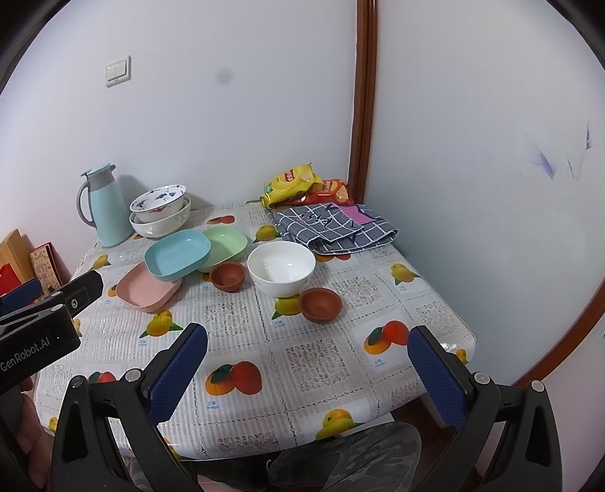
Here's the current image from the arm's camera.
What's the camera's distance to pixel (163, 94) in cm? Roughly is fine. Leave out the unit. Answer: 50
Say how far pixel (185, 299) is from pixel (152, 135). In cm, please. Roughly is fine. Leave out the unit. Answer: 53
Pixel (258, 440) or pixel (434, 299), which one's closer? Answer: pixel (258, 440)
Is pixel (128, 249) nearer the camera than pixel (185, 299) is? Answer yes or no. Answer: no
Quick one: pixel (132, 359) or pixel (152, 135), which is farther out from the camera? Answer: pixel (152, 135)
